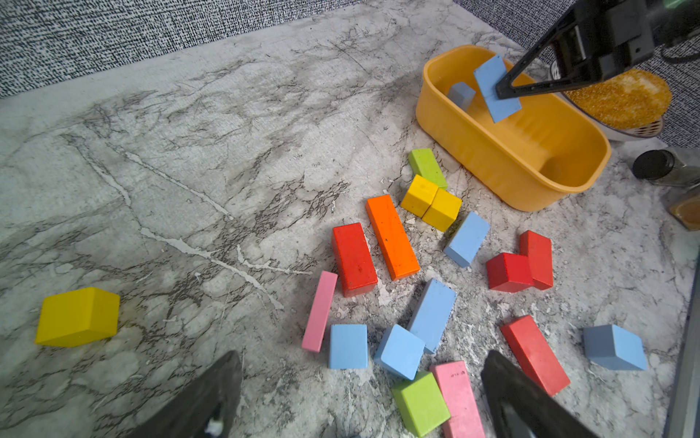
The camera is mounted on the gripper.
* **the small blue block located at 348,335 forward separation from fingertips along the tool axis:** 2.8in
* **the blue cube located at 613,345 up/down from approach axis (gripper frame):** 4.3in down
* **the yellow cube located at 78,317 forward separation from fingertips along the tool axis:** 2.4in
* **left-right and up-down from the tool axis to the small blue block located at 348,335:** 0.3in to the left, 2.8in down
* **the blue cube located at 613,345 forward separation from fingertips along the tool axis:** 3.6in
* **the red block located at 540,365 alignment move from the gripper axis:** 6.5in to the right, 4.7in down
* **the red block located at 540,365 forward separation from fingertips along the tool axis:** 3.1in
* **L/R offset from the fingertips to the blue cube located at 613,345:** 9.3in to the right
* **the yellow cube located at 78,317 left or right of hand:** left
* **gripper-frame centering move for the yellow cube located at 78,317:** 7.6in to the left, 1.7in down
